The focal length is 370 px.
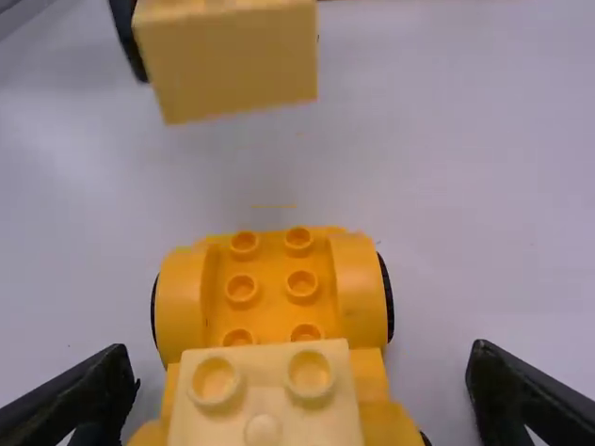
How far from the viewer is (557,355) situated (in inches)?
4.14

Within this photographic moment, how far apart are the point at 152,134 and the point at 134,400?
150 millimetres

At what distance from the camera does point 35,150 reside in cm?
19.9

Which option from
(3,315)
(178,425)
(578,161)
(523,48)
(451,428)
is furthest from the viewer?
(523,48)

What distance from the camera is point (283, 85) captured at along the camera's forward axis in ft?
0.274

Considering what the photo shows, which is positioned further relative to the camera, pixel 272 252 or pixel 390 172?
pixel 390 172

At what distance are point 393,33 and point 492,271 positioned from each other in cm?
23.5

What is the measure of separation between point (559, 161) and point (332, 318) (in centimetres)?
14.5

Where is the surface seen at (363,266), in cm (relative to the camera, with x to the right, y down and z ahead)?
(1.7, 1.1, 9.2)

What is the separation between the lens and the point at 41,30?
0.343m

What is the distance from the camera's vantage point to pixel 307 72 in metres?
0.083

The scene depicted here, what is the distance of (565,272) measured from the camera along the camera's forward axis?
125 mm

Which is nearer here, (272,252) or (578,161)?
(272,252)

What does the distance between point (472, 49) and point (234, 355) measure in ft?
0.914

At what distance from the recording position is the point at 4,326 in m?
0.122

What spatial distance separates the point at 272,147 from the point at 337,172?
0.128ft

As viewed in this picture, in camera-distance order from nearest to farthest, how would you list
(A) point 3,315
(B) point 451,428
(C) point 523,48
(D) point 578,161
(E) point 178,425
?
(E) point 178,425, (B) point 451,428, (A) point 3,315, (D) point 578,161, (C) point 523,48

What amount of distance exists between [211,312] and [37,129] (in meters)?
0.194

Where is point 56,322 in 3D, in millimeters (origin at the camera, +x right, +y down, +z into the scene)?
(-81, 33, 122)

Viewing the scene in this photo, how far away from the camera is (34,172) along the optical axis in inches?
7.26

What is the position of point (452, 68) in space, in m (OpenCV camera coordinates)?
(0.102, -0.102, 0.243)

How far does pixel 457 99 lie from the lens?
0.699 feet

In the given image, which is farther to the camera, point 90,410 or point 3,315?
point 3,315
